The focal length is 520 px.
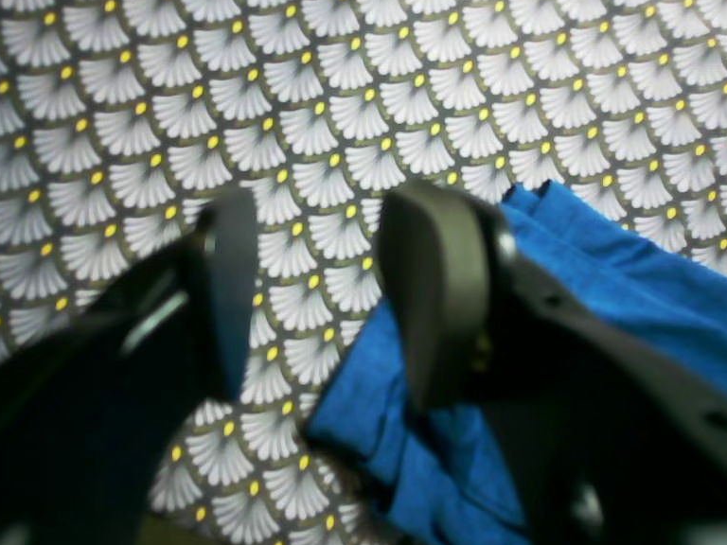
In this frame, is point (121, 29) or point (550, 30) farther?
point (550, 30)

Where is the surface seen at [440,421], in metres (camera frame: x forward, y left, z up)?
(0.239, -0.035, -0.068)

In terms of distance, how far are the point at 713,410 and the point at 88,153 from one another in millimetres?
259

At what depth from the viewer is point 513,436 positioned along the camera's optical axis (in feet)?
0.297

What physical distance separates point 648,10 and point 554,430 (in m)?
0.309

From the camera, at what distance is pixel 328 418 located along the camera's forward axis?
0.777 feet

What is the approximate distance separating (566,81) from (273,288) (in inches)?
7.73

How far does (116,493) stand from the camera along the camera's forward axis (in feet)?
0.252

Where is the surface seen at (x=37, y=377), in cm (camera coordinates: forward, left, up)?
(6.3, 4.1, -1.3)

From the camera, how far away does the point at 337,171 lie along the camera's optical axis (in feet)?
0.856

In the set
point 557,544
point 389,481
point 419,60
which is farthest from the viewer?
point 419,60

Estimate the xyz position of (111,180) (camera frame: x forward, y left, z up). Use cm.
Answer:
(24.0, 12.2, 4.5)

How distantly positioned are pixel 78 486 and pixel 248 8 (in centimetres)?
25.2

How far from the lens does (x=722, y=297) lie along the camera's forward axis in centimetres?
28.3

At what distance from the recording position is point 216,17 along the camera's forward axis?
0.254 metres

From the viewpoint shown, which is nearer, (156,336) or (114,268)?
(156,336)

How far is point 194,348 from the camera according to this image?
9.3 cm

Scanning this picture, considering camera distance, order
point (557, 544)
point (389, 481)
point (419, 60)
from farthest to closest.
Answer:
point (419, 60) > point (389, 481) > point (557, 544)

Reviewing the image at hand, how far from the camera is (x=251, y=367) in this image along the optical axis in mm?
248

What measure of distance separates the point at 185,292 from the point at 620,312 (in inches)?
9.67

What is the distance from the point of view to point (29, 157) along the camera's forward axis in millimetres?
234

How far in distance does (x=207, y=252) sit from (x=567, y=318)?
58 mm

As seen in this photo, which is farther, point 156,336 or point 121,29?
point 121,29
